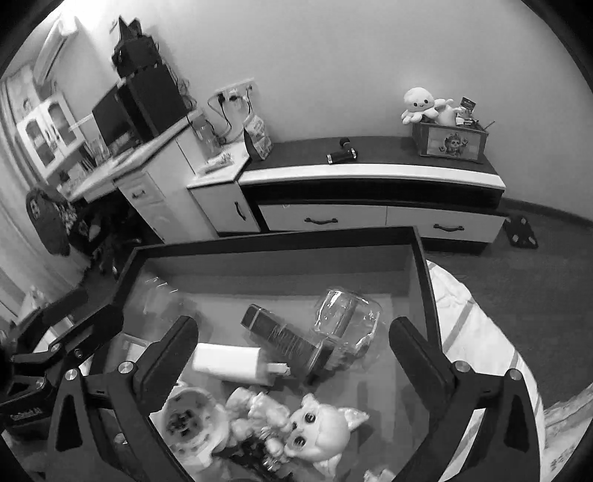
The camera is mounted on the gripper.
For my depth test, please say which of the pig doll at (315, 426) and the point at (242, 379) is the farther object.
point at (242, 379)

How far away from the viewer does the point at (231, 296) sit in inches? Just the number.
8.4

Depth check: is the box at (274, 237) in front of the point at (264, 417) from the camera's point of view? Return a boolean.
False

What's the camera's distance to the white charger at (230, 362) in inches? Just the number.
5.2

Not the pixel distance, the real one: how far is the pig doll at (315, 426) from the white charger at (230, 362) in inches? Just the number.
2.6

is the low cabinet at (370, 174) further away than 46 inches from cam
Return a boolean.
False

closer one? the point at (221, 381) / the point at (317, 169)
point at (221, 381)

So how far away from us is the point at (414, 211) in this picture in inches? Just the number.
32.5

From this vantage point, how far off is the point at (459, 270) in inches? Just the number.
33.6

